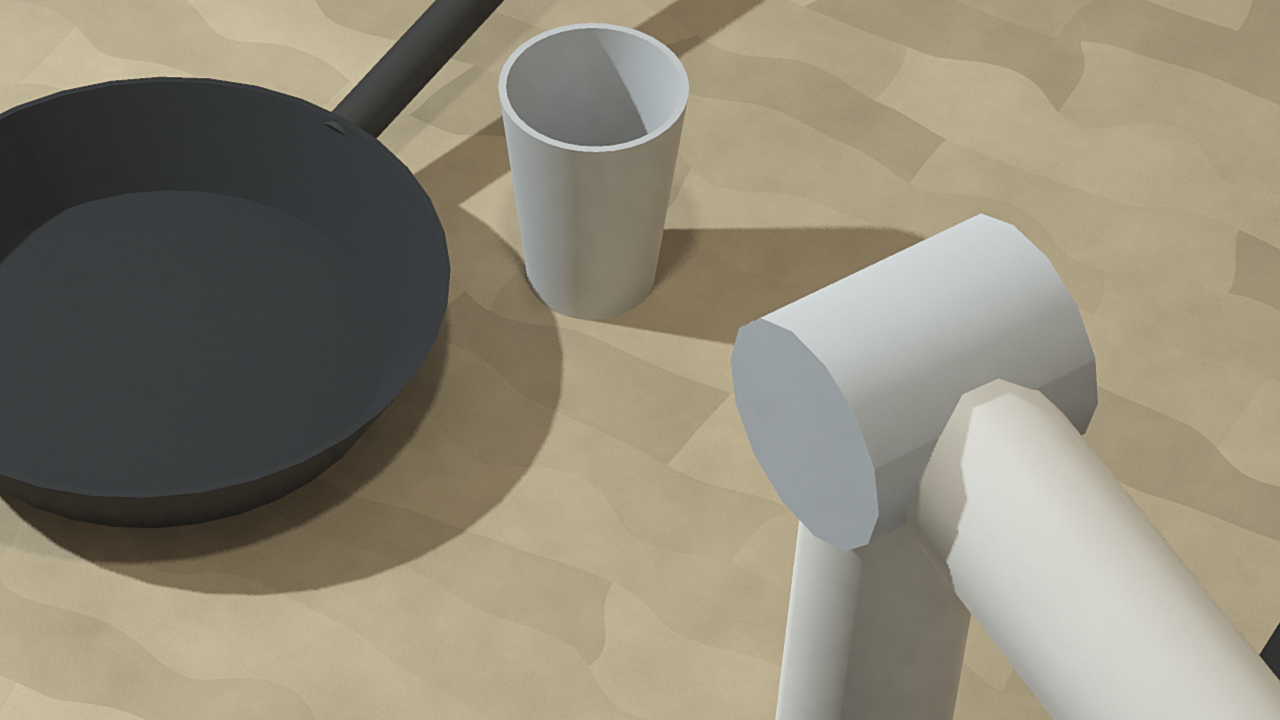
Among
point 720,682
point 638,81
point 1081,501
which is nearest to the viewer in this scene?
point 1081,501

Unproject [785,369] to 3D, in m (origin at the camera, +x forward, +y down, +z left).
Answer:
(1.158, 0.003, -0.041)

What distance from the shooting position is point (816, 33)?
1.827 meters

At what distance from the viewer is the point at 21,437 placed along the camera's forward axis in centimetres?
164.2

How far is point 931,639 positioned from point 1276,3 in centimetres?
69.2

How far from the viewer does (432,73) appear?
174.1cm

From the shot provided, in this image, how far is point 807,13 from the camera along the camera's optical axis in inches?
72.28

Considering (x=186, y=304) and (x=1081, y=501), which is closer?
(x=1081, y=501)

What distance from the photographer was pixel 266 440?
64.71 inches

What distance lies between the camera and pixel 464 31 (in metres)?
1.748

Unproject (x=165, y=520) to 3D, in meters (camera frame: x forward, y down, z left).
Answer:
(1.605, 0.063, 0.187)

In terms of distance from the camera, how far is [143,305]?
66.73 inches

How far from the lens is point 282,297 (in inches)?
66.92

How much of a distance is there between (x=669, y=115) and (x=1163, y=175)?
238 millimetres

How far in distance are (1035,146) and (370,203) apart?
295mm

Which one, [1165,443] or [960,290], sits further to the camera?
[1165,443]

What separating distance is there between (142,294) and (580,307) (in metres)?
0.183
